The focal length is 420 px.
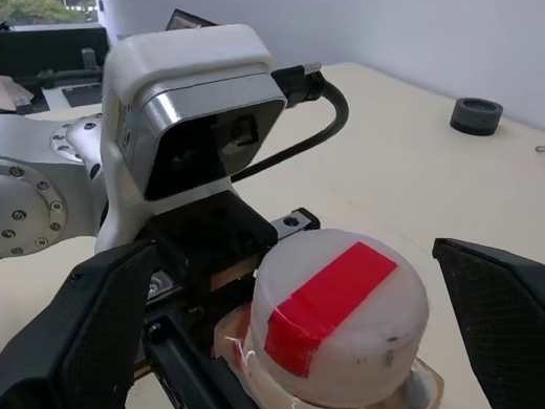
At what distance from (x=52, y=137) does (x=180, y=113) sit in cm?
12.4

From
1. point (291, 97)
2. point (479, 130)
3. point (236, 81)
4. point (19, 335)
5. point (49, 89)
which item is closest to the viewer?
point (19, 335)

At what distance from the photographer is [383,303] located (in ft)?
0.283

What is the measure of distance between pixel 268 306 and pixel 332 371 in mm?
18

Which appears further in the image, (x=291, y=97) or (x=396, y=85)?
(x=396, y=85)

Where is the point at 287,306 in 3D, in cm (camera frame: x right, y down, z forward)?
(0.3, 2.1, 8.4)

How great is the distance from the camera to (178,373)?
0.382 ft

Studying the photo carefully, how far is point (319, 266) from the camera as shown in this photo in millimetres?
93

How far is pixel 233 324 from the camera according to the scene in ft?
0.415

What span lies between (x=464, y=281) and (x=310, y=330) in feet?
0.123

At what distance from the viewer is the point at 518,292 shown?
75 millimetres

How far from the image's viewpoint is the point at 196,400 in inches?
4.35

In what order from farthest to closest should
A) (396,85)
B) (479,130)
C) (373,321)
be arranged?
(396,85) → (479,130) → (373,321)

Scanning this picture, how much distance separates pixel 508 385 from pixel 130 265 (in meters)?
0.076

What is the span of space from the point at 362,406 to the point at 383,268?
0.032 m

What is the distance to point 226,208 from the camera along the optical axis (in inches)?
5.80

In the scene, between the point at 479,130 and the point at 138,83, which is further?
the point at 479,130

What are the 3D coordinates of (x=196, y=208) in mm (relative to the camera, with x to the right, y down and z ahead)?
(-27, 1, 145)

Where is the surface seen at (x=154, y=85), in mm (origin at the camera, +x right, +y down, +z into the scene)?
(-29, -29, 101)

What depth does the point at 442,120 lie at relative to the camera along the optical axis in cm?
63.2

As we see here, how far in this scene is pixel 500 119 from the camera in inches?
25.47

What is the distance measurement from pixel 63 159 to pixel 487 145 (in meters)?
0.547
